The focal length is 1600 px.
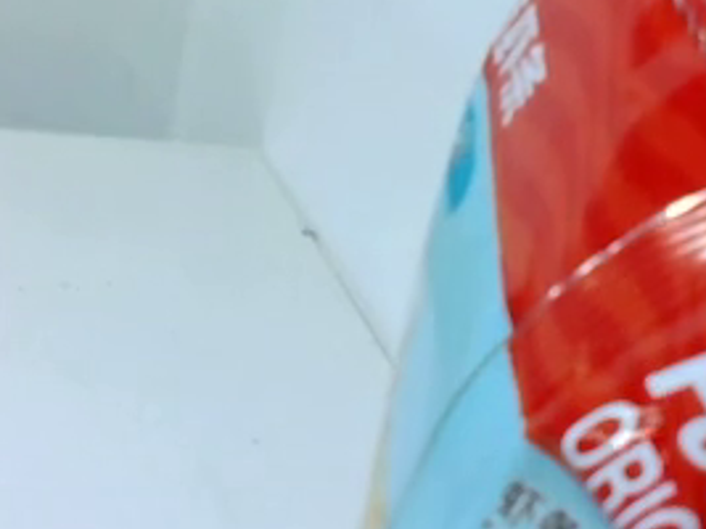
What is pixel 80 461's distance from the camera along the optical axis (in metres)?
0.801

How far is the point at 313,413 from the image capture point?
0.882 metres

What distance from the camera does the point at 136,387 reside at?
2.863 feet

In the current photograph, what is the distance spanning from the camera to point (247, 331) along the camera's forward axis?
3.122 feet

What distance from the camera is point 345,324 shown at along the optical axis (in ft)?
3.227

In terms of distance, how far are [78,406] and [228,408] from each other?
8.1cm

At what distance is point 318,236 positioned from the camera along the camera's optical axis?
40.77 inches

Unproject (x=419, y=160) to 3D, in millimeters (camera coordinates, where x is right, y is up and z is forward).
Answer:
(36, 57, 878)

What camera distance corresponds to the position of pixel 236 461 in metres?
0.825

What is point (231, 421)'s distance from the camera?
2.817ft

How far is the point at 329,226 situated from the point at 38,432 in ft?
0.842

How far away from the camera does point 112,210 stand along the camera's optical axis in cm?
107.7

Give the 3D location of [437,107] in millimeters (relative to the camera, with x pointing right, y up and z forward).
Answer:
(45, 84, 857)

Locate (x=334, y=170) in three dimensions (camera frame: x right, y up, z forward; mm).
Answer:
(-12, 58, 994)
